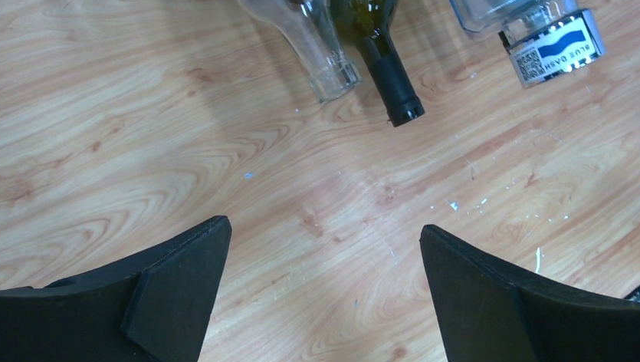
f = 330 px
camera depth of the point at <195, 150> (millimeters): 317
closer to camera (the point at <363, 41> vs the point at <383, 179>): point at <363, 41>
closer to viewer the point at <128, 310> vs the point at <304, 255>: point at <128, 310>
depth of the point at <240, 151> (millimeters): 327
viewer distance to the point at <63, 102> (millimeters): 294
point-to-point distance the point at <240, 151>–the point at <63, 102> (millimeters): 158
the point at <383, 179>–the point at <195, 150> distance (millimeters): 195
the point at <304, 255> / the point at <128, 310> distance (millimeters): 265
